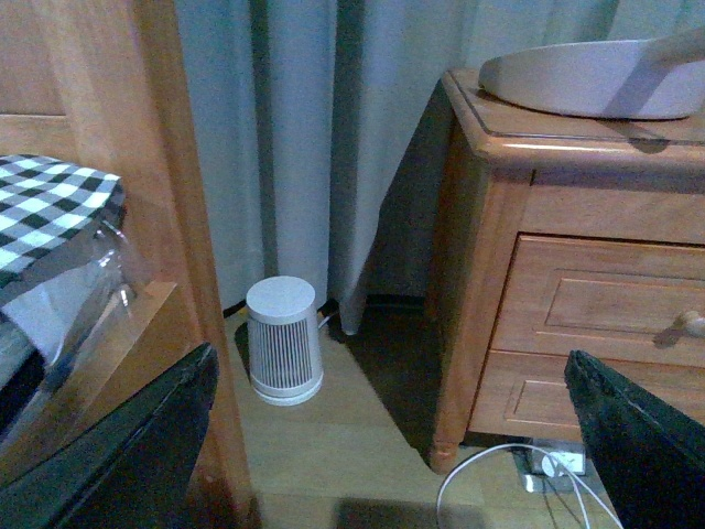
[request] If the hand sits mid-frame, which side of it, right or left, has less room to spare because of the checked cloth near 50,204?
[reply] left
[request] If this photo were mirrored left to right, would the floor socket end up on the right half?
[reply] no
[request] If the picture loses rows of pixels from its top, does the floor socket outlast the small white ribbed cylinder near 283,339?
[reply] yes
[request] For someone standing in front of the camera and facing it, is the checked cloth near 50,204 to their left or right?
[reply] right
[request] Switching this landscape shot to portrait by rotating it 90 degrees to the right, is the floor socket below or above the small white ribbed cylinder near 283,339?
[reply] below
